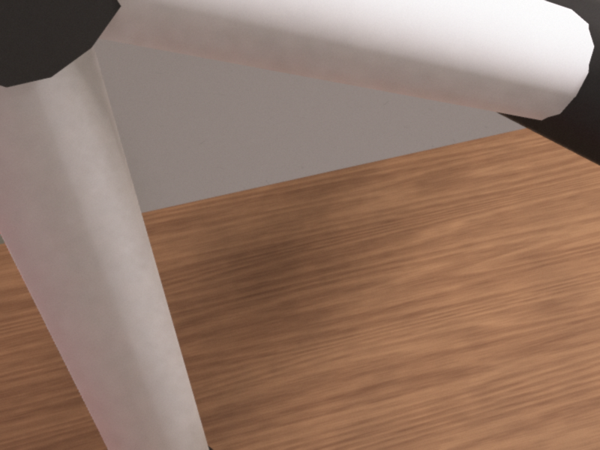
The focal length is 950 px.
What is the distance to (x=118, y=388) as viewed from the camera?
0.390 meters

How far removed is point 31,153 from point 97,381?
0.141 m

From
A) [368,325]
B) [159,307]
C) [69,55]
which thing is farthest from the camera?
[368,325]

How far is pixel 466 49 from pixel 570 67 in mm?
64

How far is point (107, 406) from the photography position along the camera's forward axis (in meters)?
0.404

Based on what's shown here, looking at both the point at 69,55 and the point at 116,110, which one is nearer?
the point at 69,55

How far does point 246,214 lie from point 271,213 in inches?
0.82

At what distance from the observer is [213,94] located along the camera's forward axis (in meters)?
1.909

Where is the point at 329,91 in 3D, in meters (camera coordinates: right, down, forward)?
(0.060, -0.269, 1.911)

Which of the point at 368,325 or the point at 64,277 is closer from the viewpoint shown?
the point at 64,277

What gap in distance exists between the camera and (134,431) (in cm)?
42.4

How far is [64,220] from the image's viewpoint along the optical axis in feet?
0.982

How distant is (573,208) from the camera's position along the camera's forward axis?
31.30 inches

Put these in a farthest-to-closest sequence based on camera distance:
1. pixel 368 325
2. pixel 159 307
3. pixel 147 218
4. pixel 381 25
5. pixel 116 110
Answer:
pixel 116 110
pixel 147 218
pixel 368 325
pixel 159 307
pixel 381 25

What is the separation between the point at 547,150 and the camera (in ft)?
2.743

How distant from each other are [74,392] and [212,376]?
0.101 meters

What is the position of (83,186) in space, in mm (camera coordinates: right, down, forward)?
(-67, -12, 293)

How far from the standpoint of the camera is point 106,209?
0.308 meters

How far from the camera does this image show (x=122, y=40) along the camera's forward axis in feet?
0.874

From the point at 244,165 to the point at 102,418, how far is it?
4.544 ft

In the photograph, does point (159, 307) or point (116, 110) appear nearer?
point (159, 307)

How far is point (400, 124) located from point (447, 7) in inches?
60.58

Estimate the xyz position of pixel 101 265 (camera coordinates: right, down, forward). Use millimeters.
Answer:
(-68, 14, 323)
